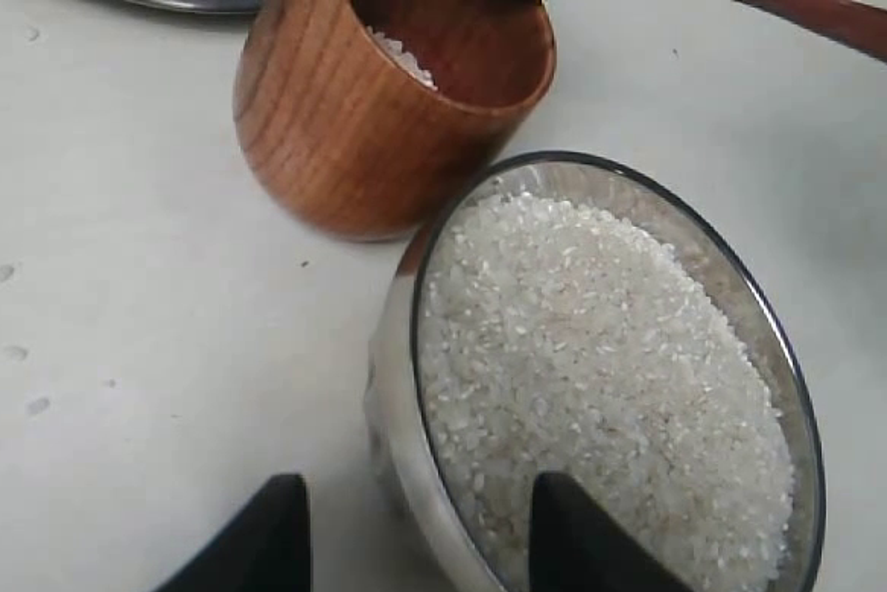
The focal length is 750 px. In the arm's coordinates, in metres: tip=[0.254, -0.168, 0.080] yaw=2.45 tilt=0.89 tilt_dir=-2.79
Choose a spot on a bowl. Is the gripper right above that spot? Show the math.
Bowl: at (350, 143)
Where the gripper would land: (233, 565)
Error right in the image ≈ 0.003 m
Error up in the image ≈ 0.096 m
Image right, in the arm's axes = (cos(yaw), sin(yaw)) = (cos(2.45), sin(2.45)) = (-0.770, 0.638)
Image up, in the arm's axes = (-sin(yaw), cos(yaw)) = (-0.638, -0.770)
Move = error right × image right + error up × image up = 0.003 × (-0.770, 0.638) + 0.096 × (-0.638, -0.770) = (-0.064, -0.072) m
New position = tip + move = (0.254, -0.168) + (-0.064, -0.072) = (0.190, -0.240) m
Distance to move = √((-0.064)² + (-0.072)²) = 0.096 m
Lined up (within 0.02 m)? 0.096 ≥ 0.02, so no
